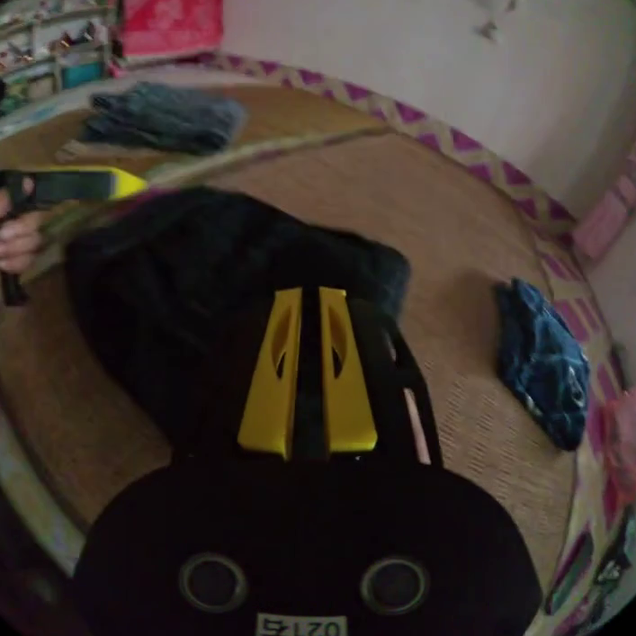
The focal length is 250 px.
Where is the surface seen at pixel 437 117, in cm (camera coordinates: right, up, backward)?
(86.9, 140.0, -134.9)

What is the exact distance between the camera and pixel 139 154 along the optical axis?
0.510 meters

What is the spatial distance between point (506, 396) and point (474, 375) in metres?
0.092

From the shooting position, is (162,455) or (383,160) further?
(383,160)

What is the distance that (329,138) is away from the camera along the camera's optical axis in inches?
36.71

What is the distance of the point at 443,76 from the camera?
3.739 ft

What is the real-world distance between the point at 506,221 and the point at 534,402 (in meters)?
1.017

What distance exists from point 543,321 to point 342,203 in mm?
604

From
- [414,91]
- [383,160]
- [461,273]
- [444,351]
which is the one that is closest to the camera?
[444,351]

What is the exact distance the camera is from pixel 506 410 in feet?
1.275

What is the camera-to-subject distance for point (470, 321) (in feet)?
1.613

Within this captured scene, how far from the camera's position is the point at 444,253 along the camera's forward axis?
0.620 meters

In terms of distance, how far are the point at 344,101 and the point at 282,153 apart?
1480 millimetres

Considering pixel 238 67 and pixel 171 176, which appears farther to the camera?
pixel 238 67

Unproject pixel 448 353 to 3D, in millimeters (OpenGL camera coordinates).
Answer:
(234, -66, -427)

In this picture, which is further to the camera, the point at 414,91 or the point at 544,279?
the point at 414,91

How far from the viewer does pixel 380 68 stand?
1294 millimetres

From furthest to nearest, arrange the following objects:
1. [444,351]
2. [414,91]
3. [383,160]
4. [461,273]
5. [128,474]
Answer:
[414,91] → [383,160] → [461,273] → [444,351] → [128,474]

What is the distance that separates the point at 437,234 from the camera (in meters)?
0.672

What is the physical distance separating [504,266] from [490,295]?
231 mm

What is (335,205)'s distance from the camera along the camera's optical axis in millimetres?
608

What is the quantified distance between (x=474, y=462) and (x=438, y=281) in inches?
14.92

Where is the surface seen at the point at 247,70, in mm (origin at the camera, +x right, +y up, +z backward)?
(-685, 2365, -1683)
